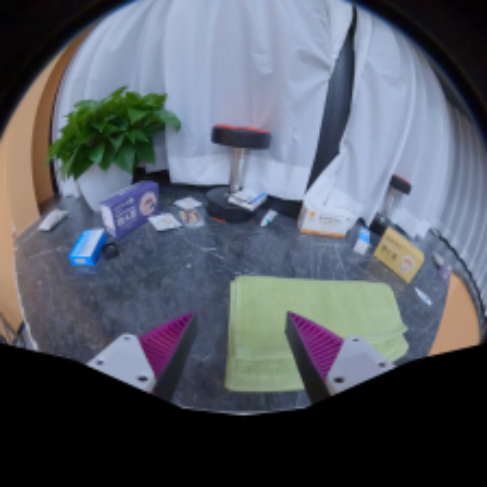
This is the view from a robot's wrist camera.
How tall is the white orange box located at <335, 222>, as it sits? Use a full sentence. In this pose, the height of the white orange box located at <335, 222> is 7.6 centimeters.
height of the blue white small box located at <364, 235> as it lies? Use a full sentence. As it sits, the blue white small box located at <364, 235> is 4.3 centimeters tall.
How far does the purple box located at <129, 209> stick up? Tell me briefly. The purple box located at <129, 209> stands 9.4 centimeters high.
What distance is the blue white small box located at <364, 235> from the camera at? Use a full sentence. The estimated depth of the blue white small box located at <364, 235> from the camera is 52.2 centimeters.
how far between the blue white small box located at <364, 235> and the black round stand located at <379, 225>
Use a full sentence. distance from the blue white small box located at <364, 235> to the black round stand located at <379, 225> is roughly 22.5 centimeters
